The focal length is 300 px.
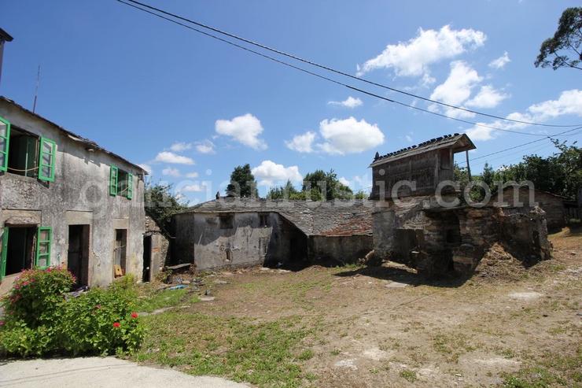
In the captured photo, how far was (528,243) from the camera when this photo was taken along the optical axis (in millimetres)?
10492

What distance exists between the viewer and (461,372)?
445 cm

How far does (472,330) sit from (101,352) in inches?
280

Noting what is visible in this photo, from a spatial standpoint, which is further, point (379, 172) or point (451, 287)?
point (379, 172)

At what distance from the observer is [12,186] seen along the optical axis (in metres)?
7.54

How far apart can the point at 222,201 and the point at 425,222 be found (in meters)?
12.9

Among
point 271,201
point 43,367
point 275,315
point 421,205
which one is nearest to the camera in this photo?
point 43,367

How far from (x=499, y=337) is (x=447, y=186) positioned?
1045 cm

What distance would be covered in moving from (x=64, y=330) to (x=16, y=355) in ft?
3.41

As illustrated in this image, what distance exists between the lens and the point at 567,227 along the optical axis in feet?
62.5

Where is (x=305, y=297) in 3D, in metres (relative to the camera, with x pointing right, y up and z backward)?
(0.52, -3.68, -10.86)

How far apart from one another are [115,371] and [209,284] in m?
9.97

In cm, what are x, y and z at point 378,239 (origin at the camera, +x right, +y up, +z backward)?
(440, -229, -1527)

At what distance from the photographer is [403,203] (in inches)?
637

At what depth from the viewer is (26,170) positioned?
7969 millimetres

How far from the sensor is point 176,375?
487 centimetres

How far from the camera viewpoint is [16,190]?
7.65m

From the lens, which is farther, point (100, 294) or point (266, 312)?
point (266, 312)

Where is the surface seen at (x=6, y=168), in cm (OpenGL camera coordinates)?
(-673, 60, -720)

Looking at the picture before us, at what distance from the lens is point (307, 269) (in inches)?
698

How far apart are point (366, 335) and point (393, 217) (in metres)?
9.66

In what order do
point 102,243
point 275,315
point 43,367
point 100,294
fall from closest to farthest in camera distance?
point 43,367 < point 100,294 < point 275,315 < point 102,243

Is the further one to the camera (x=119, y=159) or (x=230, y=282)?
(x=230, y=282)
